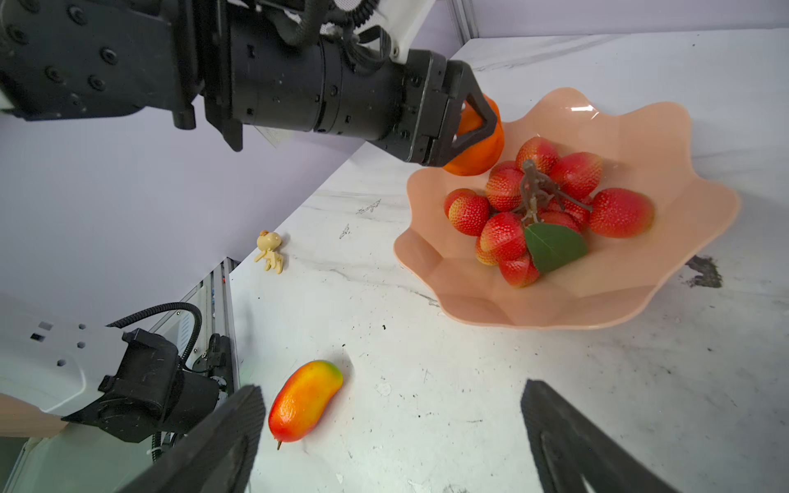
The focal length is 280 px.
(1) How much does the wrist need to advance for the fingertips to be even with the fruit bowl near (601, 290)? No need to be exact.
Solution: 10 centimetres
(2) In this wrist-cam shot, should you move up or down to point straight at the orange near (481, 156)?
Solution: Up
(3) Is the mango right of the gripper or left of it?
Solution: Left
